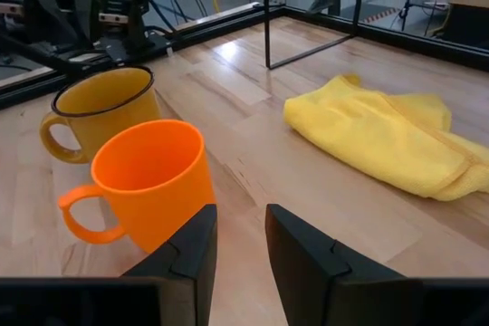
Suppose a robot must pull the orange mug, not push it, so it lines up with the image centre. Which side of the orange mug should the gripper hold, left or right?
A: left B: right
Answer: B: right
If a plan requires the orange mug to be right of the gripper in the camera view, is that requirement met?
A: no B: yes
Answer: A: no
